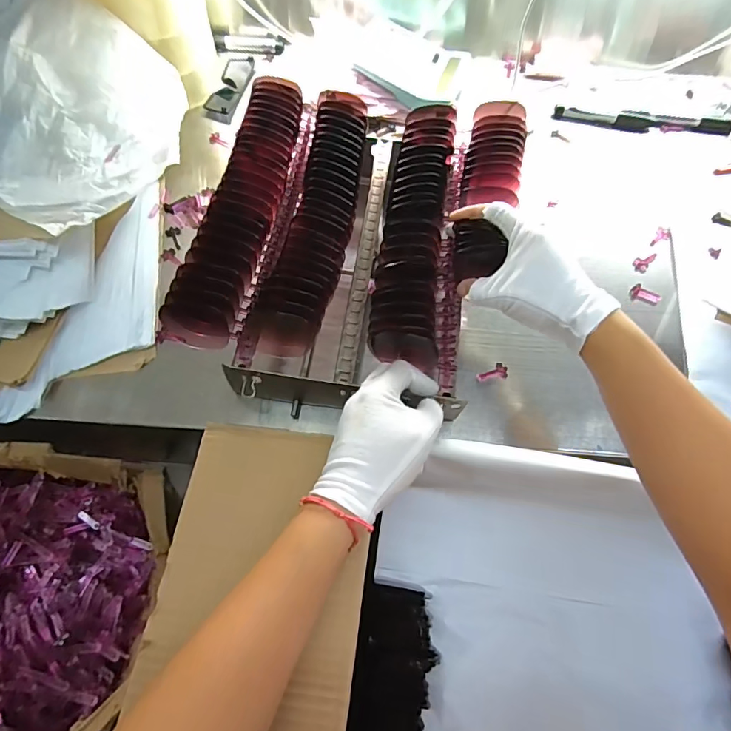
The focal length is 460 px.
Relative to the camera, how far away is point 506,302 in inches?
14.00

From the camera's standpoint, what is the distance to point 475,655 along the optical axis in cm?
41.7

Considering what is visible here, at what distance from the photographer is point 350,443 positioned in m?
0.321

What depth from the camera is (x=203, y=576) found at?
1.161 feet

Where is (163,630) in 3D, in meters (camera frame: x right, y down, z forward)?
(-0.145, 0.189, 0.329)

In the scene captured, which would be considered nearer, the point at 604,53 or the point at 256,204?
the point at 256,204

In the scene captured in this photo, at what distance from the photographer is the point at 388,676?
14.90 inches

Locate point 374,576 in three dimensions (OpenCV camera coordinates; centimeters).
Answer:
(0.8, 20.3, 44.2)

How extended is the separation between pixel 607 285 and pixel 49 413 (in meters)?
0.583

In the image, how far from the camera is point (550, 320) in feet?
1.122

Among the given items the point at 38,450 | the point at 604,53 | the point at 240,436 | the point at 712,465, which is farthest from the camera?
the point at 604,53

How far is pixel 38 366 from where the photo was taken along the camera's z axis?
1.406 feet

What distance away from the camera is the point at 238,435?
15.32 inches

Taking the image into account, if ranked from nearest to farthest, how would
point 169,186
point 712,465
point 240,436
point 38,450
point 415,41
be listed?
1. point 712,465
2. point 240,436
3. point 38,450
4. point 169,186
5. point 415,41

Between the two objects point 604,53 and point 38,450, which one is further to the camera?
point 604,53

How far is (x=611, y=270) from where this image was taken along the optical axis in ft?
1.694

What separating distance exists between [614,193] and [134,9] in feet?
1.995

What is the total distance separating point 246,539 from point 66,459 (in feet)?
0.643

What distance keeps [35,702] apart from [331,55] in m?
0.762

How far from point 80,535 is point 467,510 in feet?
1.225

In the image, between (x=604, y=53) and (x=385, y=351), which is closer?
(x=385, y=351)

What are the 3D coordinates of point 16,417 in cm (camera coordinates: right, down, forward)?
(-31.8, 4.8, 42.0)

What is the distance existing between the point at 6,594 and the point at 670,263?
2.478 feet
